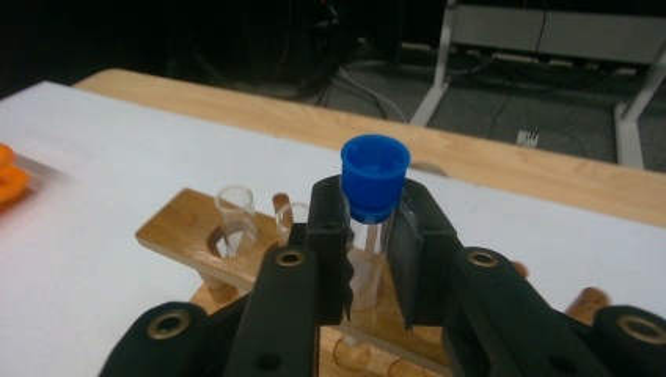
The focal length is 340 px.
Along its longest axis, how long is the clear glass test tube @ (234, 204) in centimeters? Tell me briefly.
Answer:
The longest visible dimension of the clear glass test tube @ (234, 204) is 3.0 cm.
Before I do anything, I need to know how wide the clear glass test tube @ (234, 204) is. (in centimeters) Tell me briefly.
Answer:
The clear glass test tube @ (234, 204) is roughly 1.4 cm across.
